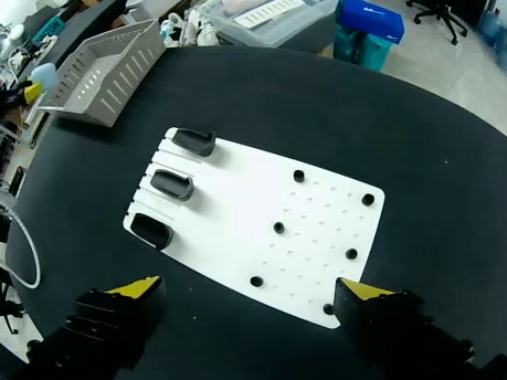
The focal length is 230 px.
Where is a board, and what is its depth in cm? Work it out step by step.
Location: (267, 210)
Edges: (227, 287), (276, 154)
Span in the image = sqrt((276 - 227)^2 + (287 - 154)^2) = 142 px
Physical span: about 16.0 cm
Depth = focal length * physical span / span in the image = 230 * 16.0 / 142 = 25.9 cm
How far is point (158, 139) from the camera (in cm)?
32.7
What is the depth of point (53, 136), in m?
0.436
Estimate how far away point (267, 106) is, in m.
0.301
